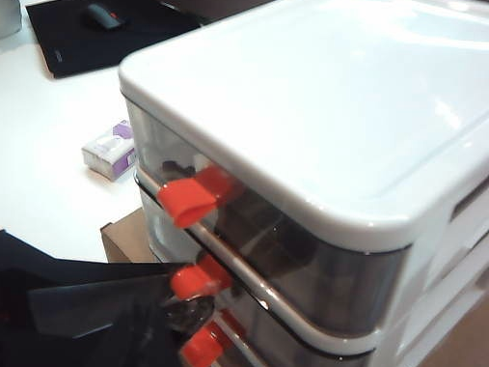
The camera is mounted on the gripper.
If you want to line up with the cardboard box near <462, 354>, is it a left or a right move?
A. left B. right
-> B
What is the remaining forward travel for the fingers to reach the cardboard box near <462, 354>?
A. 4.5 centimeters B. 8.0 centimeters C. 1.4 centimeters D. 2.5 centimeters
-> B
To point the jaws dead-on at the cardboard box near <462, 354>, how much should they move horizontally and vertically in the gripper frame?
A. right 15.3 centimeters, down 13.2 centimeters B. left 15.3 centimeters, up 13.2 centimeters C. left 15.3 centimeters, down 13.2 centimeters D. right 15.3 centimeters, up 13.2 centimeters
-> A
